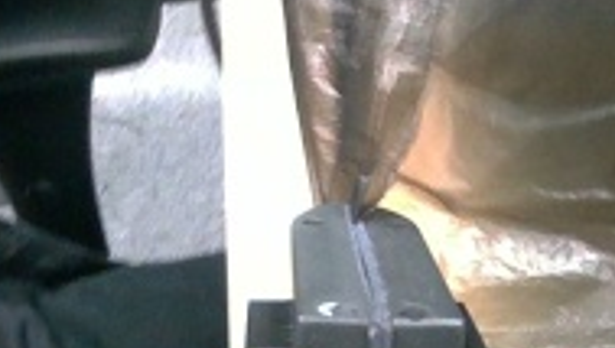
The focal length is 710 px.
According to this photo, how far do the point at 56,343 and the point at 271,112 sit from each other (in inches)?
6.39

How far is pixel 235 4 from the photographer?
0.433 m

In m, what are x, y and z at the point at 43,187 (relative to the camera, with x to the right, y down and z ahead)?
(-0.193, 0.010, 0.511)

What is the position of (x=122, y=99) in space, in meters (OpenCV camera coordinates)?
(-0.393, -0.158, 1.491)

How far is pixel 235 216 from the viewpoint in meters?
0.320

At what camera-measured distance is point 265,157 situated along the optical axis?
1.127 ft

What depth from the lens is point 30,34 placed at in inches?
15.91

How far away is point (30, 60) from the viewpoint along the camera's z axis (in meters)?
0.399

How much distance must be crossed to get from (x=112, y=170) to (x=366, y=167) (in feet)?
4.285

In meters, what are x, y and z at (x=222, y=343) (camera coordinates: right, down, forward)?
(-0.044, 0.089, 0.365)

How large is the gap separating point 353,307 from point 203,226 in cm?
117.7

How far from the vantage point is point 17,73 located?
40.2 centimetres

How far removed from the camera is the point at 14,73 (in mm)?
402

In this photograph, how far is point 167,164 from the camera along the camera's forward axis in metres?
1.350

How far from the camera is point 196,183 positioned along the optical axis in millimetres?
1305
